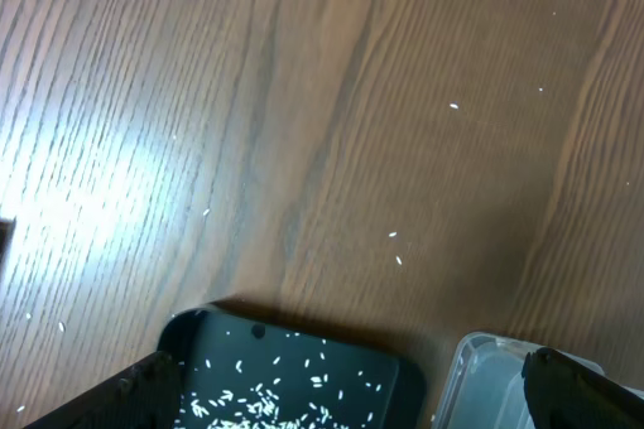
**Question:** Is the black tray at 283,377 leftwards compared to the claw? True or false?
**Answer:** True

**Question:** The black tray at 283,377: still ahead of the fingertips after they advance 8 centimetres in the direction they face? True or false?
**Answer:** True

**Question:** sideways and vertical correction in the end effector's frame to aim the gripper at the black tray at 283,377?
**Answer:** Left by 5.0 centimetres / down by 16.9 centimetres

